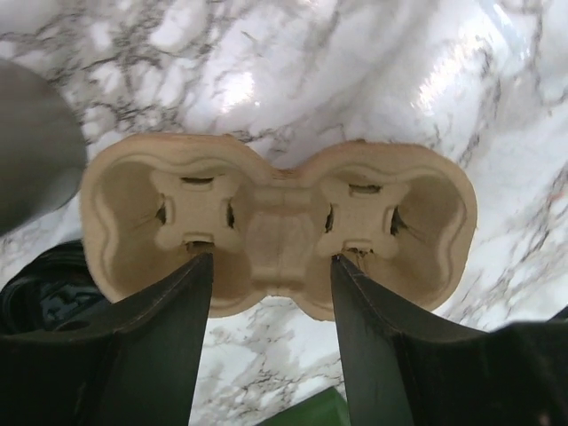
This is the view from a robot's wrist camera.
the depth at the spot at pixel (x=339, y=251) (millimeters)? about 240mm
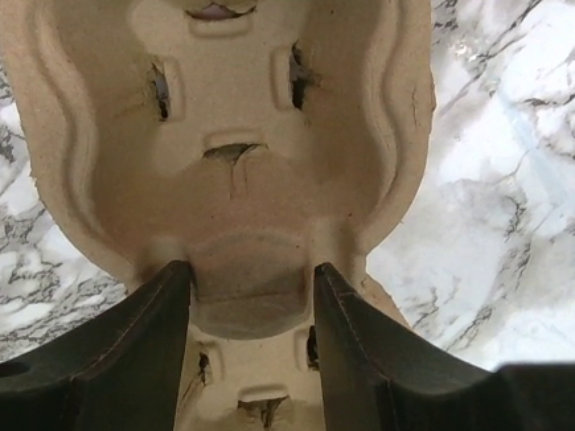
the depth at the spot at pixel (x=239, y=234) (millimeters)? about 145mm
